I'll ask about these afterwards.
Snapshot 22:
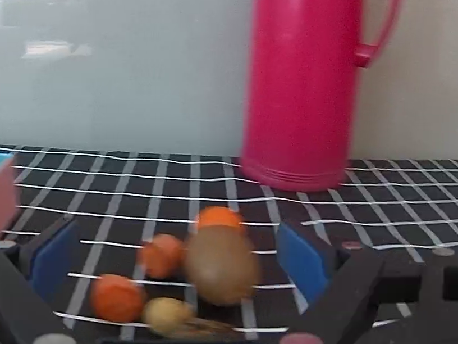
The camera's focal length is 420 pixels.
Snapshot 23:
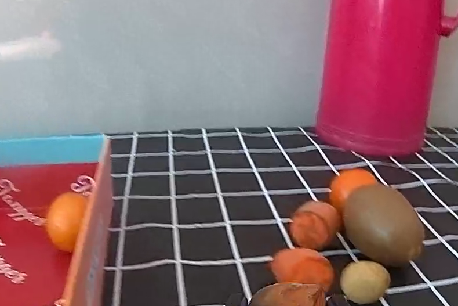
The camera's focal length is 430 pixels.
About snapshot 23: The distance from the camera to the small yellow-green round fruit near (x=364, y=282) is 0.234 metres.
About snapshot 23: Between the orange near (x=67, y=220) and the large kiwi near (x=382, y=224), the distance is 0.196 metres.
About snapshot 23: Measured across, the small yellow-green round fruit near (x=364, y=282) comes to 0.028 metres.
